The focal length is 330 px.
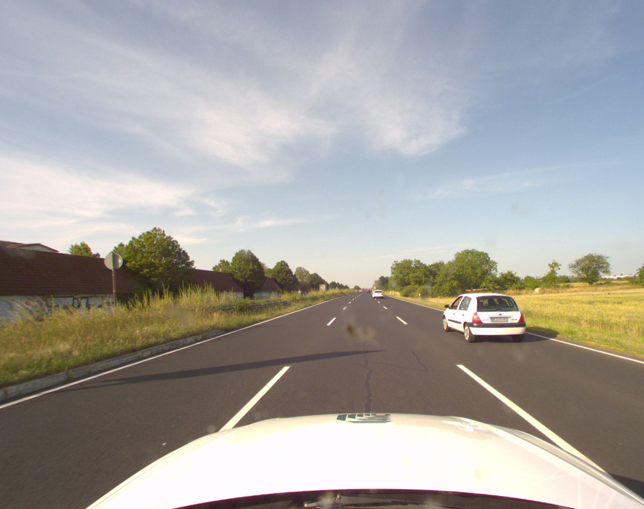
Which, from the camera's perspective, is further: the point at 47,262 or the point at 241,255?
the point at 241,255

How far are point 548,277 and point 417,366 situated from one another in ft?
260

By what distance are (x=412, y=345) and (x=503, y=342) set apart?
2.61 metres

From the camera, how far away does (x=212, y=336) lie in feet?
39.3

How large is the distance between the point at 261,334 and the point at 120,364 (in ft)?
16.5

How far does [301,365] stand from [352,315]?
1373cm

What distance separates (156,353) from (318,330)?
571cm

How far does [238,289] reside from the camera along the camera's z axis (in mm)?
70849

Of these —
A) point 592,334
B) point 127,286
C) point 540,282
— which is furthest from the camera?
point 540,282

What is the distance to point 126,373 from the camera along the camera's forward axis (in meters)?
6.68

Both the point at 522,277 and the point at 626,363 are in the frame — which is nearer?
the point at 626,363

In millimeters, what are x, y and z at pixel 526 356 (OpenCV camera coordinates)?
(4585, 2243, 6716)

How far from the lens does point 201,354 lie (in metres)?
8.39

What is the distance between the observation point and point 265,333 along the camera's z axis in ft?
41.5

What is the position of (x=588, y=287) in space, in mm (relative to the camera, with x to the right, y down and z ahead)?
(59396, 7063, 66620)

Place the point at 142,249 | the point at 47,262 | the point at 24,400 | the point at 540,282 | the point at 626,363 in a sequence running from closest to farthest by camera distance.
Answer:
1. the point at 24,400
2. the point at 626,363
3. the point at 47,262
4. the point at 142,249
5. the point at 540,282

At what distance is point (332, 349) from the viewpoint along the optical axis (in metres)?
8.48

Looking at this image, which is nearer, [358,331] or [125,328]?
[125,328]

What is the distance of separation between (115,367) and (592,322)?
673 inches

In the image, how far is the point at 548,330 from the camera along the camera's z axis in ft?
33.4

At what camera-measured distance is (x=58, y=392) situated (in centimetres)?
560

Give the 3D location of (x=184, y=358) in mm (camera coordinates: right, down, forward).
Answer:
(-3227, 2482, 8082)

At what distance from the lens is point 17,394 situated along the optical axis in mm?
5426
